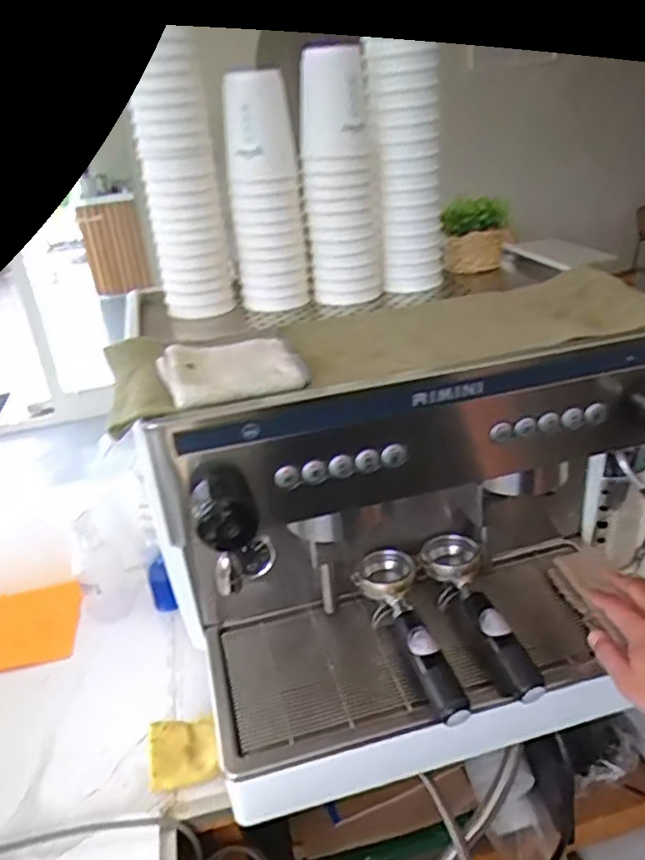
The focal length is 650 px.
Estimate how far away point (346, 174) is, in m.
0.744
